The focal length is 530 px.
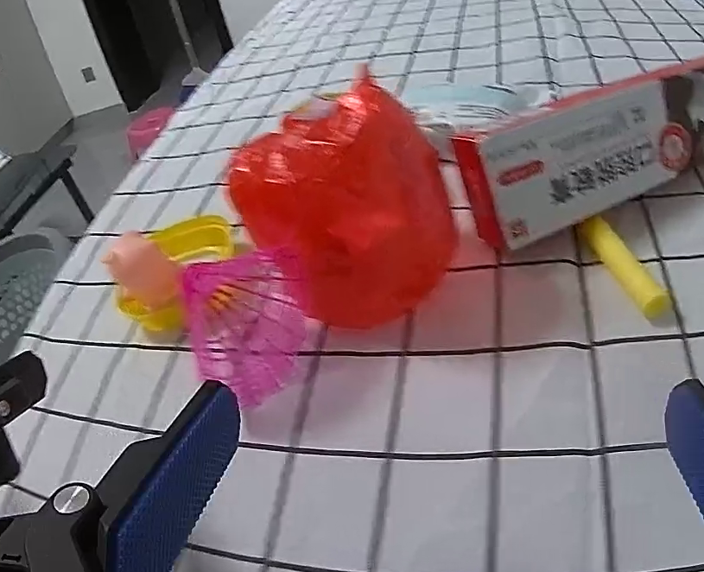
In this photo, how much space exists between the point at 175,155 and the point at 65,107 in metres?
3.138

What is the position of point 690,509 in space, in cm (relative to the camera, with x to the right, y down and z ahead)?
(10.7, 7.7, 13.8)

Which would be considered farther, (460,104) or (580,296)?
(460,104)

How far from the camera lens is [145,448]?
92mm

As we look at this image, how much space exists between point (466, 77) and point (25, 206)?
139.5 cm

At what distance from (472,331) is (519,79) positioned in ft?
0.785

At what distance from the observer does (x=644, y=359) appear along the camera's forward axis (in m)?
0.183

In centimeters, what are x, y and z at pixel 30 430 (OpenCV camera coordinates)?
(-18.1, 8.0, 24.6)

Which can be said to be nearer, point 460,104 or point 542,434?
point 542,434

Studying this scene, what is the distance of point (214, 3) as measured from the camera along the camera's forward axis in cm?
229.7

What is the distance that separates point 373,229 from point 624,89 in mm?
136

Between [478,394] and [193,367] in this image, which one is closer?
[478,394]

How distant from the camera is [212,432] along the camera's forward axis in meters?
0.106

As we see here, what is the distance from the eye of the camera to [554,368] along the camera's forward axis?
0.194 meters

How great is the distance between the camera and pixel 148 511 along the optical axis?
0.079 meters

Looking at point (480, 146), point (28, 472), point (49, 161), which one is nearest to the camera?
point (480, 146)

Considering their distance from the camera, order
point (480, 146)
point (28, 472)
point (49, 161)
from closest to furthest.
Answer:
point (480, 146) < point (28, 472) < point (49, 161)

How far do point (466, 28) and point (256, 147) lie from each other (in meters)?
0.357

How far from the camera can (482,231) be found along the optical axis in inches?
9.09

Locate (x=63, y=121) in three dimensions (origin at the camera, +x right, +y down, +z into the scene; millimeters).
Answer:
(-1861, -968, 2871)

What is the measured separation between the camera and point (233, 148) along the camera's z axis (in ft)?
1.309

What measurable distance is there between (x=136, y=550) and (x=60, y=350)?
254 mm

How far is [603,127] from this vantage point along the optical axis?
21.1cm
